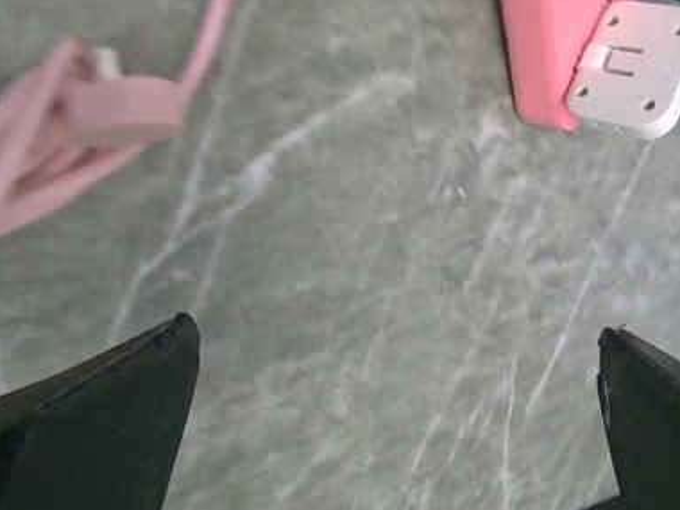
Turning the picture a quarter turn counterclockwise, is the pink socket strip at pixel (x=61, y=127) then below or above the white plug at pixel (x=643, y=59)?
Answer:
Below
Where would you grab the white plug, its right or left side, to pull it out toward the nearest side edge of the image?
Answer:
Right
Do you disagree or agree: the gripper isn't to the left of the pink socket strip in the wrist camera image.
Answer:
Agree
